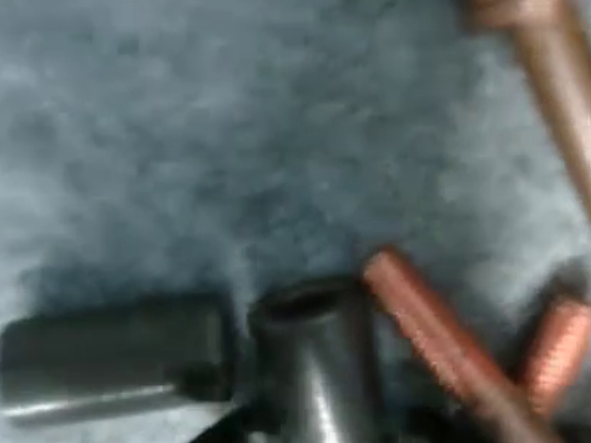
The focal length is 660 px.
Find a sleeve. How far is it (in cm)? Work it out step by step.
Pixel: (316, 380)
Edges: (275, 400), (380, 387)
Apparent size = √((380 - 275)² + (400 - 387)²) = 106 px
True size ≈ 1.6 cm
Depth = focal length · true size / apparent size = 660 · 1.6 / 106 = 10.0 cm
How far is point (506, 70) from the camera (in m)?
0.09
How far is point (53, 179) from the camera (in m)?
0.10
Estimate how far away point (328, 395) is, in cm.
9.8
